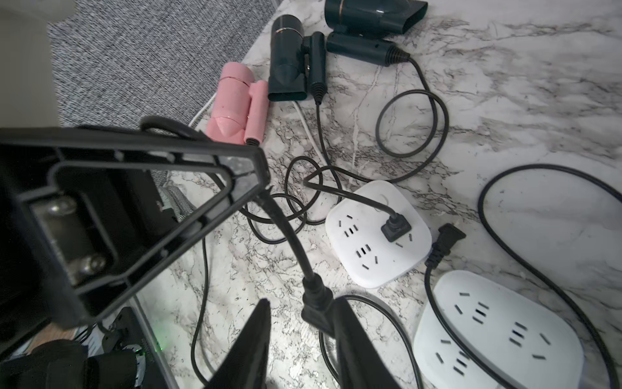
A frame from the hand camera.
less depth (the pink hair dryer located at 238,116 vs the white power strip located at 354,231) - The white power strip.
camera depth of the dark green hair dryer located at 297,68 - 38.3 cm.
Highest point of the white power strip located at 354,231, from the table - 3.0 cm.
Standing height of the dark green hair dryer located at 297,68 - 6.2 cm.
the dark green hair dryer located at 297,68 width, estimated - 9.8 cm.
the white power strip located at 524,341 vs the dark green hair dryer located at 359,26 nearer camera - The white power strip.
